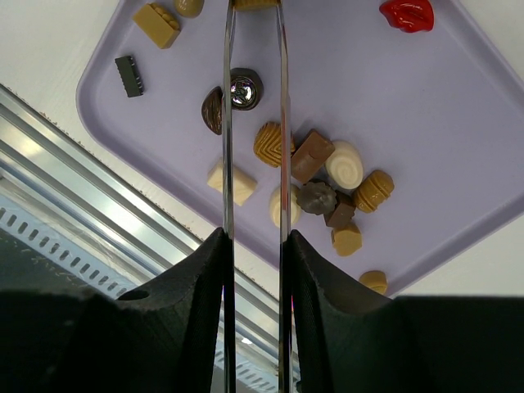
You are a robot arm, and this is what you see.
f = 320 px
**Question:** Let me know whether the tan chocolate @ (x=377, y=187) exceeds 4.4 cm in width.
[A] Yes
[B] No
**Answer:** [B]

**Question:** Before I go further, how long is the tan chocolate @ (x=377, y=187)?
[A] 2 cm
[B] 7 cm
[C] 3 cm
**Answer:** [C]

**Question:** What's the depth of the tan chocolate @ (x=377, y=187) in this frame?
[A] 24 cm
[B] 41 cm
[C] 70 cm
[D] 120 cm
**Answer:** [A]

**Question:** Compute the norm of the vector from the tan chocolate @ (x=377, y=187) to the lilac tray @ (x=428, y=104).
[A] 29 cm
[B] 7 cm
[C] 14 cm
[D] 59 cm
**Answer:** [B]

